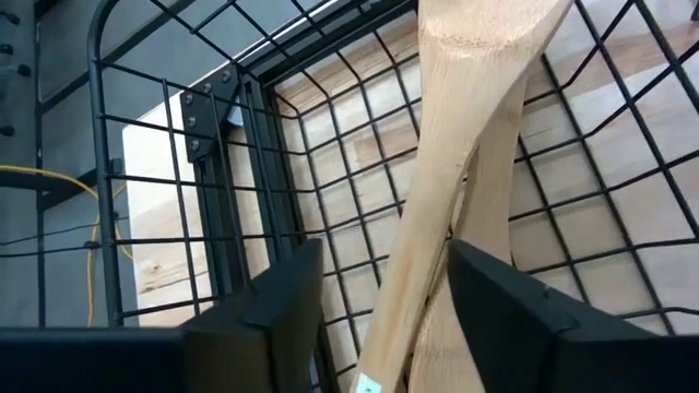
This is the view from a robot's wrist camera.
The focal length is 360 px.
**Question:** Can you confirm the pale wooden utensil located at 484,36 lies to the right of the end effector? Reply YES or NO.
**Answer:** YES.

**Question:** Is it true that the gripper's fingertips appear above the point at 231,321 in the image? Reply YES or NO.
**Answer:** YES.

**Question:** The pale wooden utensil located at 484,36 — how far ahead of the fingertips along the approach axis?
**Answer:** 4.9 cm.

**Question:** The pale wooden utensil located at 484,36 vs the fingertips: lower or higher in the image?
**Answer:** Higher.

